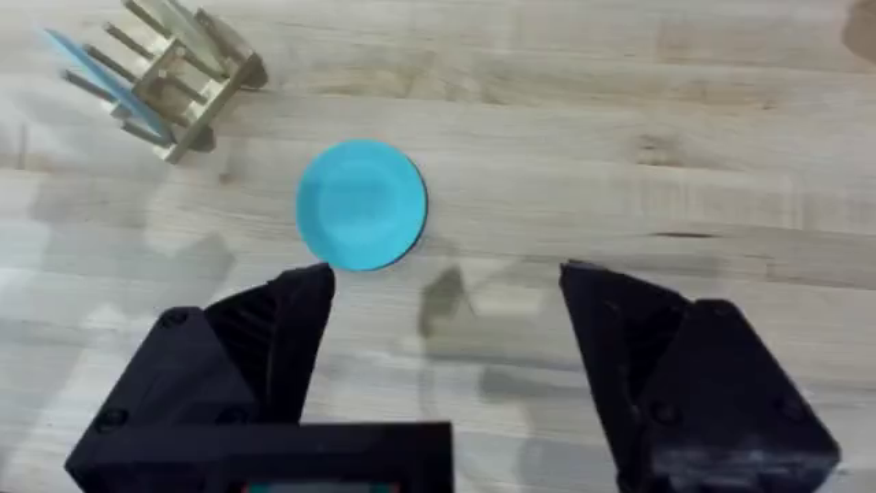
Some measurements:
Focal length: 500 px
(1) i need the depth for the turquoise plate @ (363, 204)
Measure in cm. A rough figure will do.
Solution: Somewhere near 44 centimetres.
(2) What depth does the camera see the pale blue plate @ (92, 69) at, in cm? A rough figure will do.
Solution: I'd estimate 34 centimetres.
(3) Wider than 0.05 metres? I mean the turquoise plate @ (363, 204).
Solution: yes
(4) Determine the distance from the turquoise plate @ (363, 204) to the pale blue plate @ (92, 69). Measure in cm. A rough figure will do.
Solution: Best guess: 21 centimetres.
